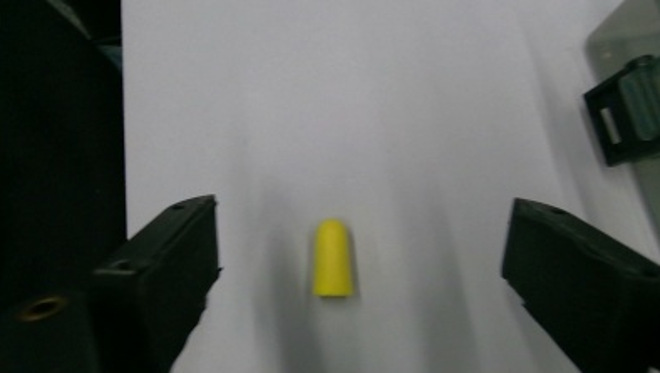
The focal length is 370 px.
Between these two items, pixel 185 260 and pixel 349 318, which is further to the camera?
pixel 349 318

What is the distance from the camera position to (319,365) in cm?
11.6

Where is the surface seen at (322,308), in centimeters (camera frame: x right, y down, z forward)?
(-0.3, 4.0, 12.0)

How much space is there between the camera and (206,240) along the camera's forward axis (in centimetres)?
8.2

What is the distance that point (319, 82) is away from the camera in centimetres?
14.0

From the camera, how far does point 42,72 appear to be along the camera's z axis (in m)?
0.180

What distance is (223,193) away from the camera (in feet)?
0.429

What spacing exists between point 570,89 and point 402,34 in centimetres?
6.6

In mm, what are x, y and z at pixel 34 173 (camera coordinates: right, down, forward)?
(-140, -6, 168)

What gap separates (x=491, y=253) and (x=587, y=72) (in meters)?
0.079

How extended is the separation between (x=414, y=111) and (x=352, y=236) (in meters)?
0.052

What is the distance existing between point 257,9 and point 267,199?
81 millimetres

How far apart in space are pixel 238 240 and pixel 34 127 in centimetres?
13.0

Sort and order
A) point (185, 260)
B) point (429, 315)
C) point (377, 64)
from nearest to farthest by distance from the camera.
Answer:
point (185, 260), point (429, 315), point (377, 64)

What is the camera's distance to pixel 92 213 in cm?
16.6

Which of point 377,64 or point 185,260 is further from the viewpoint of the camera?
point 377,64

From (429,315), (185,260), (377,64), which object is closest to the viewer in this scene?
(185,260)

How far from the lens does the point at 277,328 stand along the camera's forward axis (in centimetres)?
11.9

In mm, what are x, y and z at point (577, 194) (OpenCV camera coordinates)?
(85, 3, 126)

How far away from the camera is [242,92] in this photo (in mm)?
140

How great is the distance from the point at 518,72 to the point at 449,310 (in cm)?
9.2

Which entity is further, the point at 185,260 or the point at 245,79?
the point at 245,79

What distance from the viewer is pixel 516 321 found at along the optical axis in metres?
0.117
